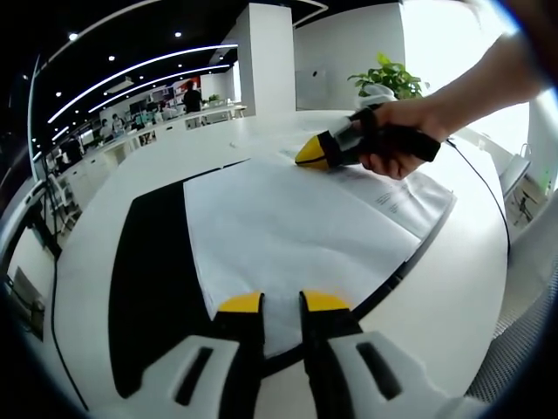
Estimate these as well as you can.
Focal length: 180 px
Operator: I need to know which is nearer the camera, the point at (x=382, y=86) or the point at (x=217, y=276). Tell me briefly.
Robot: Closer: the point at (x=217, y=276)
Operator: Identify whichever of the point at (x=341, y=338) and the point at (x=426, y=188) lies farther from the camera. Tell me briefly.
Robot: Looks like the point at (x=426, y=188).
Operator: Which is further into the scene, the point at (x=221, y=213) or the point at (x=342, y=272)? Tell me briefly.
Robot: I'd go with the point at (x=221, y=213).
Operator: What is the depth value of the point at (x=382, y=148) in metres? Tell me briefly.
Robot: The point at (x=382, y=148) sits about 0.209 meters away.
